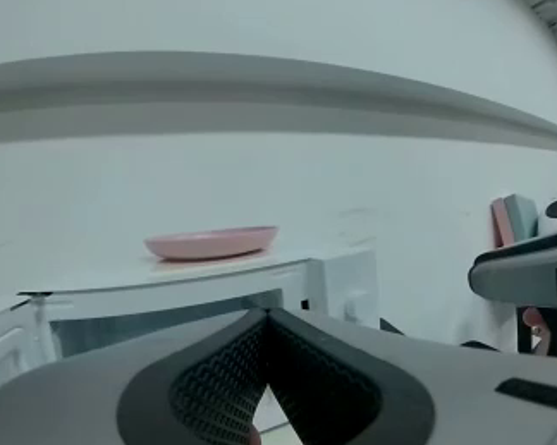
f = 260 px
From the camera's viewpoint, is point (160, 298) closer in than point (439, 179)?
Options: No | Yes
Yes

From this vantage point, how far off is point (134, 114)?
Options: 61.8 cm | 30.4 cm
61.8 cm

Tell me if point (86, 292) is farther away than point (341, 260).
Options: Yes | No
No

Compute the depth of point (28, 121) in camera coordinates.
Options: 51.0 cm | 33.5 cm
51.0 cm

